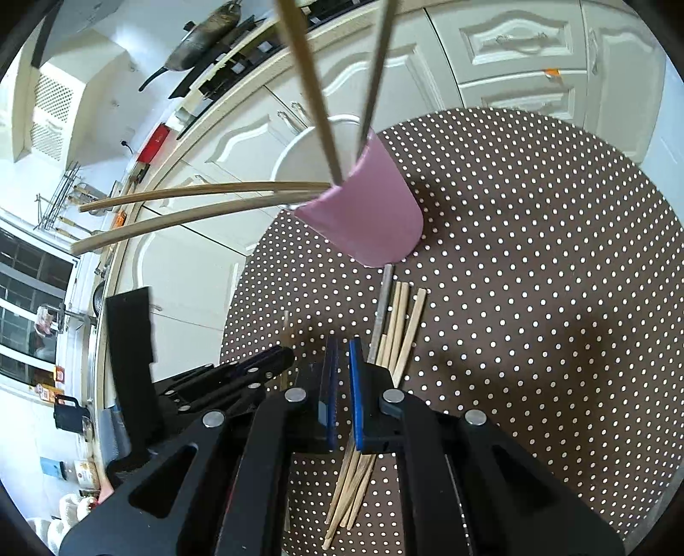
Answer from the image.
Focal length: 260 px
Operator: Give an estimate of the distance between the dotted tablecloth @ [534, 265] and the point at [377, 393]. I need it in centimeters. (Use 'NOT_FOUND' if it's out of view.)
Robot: They're about 16 cm apart.
